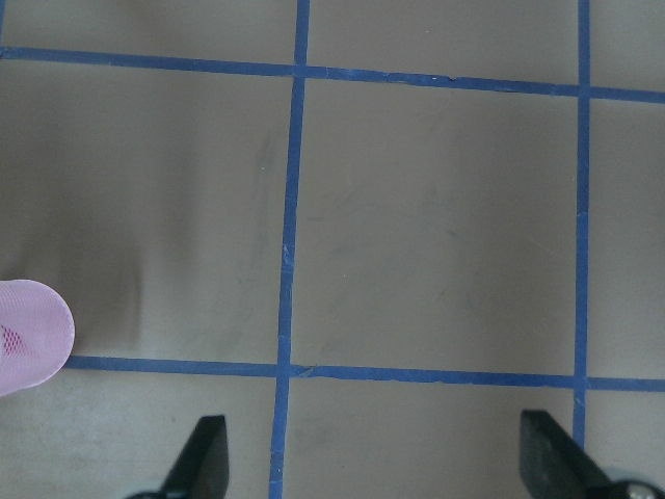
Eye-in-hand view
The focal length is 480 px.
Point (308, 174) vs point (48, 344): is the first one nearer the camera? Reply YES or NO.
NO.

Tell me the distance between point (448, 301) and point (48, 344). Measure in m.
0.295

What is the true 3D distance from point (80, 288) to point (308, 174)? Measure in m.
0.198

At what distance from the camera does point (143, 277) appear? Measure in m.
0.377

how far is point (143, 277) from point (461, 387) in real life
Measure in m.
0.265

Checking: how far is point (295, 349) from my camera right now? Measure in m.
0.379

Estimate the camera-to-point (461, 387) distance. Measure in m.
0.384

